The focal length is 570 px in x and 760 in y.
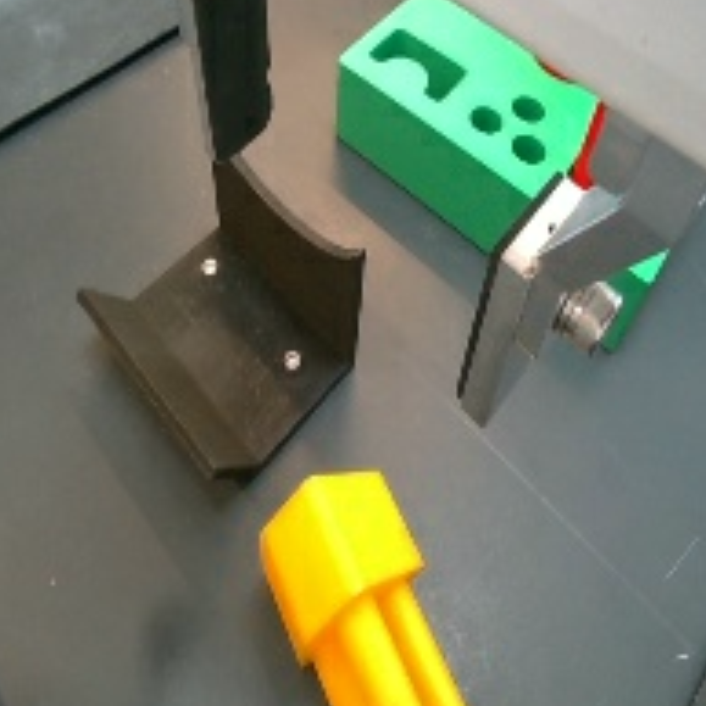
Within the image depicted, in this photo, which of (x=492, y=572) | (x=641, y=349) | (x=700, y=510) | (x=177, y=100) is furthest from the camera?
(x=177, y=100)

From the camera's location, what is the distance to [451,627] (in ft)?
0.919

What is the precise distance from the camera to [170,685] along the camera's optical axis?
25.8 centimetres

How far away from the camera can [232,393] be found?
12.69 inches

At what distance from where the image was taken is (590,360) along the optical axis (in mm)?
358

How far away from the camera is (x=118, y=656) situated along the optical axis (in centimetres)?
26.2

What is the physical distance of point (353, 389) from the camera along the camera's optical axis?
1.107 feet

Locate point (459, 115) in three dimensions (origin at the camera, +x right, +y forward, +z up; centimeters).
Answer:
(6.9, 37.8, 11.7)

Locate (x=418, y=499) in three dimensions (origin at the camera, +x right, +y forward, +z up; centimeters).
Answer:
(3.5, 30.9, -5.9)

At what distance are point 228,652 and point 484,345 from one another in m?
0.194

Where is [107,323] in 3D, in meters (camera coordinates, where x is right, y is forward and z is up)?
(-0.132, 0.301, 0.012)

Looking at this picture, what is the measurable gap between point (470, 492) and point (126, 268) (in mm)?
239

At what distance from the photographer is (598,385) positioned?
1.150ft

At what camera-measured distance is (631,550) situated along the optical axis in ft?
1.001

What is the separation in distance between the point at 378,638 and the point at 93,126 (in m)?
0.360

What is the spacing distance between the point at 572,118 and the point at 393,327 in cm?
16.1

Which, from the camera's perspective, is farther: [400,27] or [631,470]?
[400,27]

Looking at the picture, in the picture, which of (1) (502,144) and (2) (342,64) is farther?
(2) (342,64)

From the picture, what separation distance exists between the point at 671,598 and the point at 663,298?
0.158 metres

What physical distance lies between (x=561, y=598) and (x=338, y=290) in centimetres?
16.3

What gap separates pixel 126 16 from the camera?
45.5 cm

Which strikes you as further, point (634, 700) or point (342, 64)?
point (342, 64)

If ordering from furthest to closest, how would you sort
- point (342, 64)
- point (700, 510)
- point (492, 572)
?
point (342, 64) → point (700, 510) → point (492, 572)
